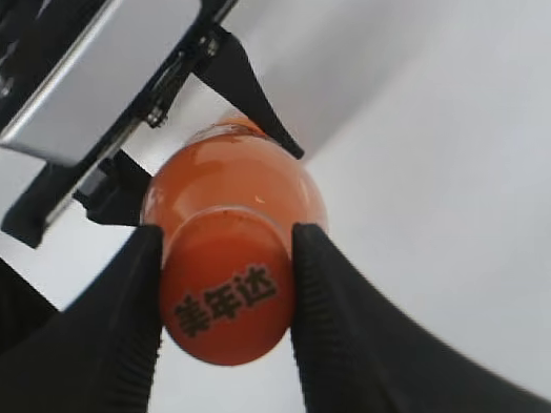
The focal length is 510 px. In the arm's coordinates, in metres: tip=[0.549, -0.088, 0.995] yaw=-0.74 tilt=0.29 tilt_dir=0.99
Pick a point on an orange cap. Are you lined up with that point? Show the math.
Orange cap: pixel (226, 287)
Going straight down, the gripper lands at: (228, 265)
Offset right in the picture ≈ 0.000 m
Offset up in the picture ≈ 0.000 m
Picture right, in the arm's axes = (cos(yaw), sin(yaw)) = (cos(-0.74), sin(-0.74)) = (0.738, -0.674)
Picture up, in the arm's axes = (-sin(yaw), cos(yaw)) = (0.674, 0.738)
Move = offset right * picture right + offset up * picture up = 0.000 * (0.738, -0.674) + 0.000 * (0.674, 0.738) = (0.000, 0.000) m
Target = tip + move = (0.549, -0.088) + (0.000, 0.000) = (0.549, -0.088) m
Length of the move = sqrt(0.000^2 + 0.000^2) = 0.000 m
Lined up (within 0.02 m)? 0.000 < 0.02, so yes
